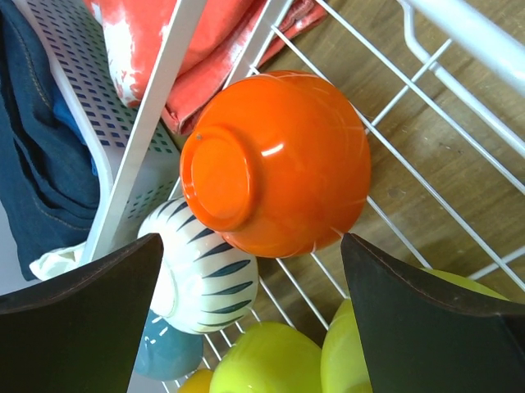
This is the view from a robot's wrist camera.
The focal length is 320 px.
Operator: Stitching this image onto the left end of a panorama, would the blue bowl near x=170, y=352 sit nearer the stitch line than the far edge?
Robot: no
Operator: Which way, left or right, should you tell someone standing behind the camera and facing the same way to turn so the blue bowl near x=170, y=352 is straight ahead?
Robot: left
